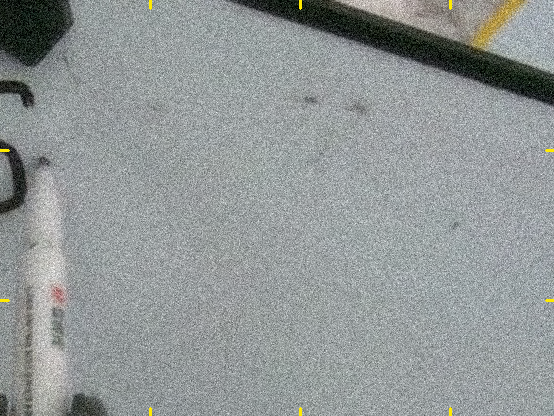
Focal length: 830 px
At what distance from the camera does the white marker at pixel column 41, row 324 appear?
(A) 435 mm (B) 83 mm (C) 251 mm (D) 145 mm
D
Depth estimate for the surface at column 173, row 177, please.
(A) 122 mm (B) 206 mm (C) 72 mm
B
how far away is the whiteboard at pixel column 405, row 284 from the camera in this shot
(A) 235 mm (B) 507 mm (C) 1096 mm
A
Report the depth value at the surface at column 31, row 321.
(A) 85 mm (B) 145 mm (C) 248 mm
B
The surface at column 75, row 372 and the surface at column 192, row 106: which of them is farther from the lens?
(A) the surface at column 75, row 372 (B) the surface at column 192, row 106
A
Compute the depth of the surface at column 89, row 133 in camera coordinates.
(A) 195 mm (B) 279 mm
A
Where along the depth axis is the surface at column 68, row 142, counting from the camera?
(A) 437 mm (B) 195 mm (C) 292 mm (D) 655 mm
B
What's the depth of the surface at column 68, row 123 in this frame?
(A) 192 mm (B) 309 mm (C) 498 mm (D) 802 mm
A
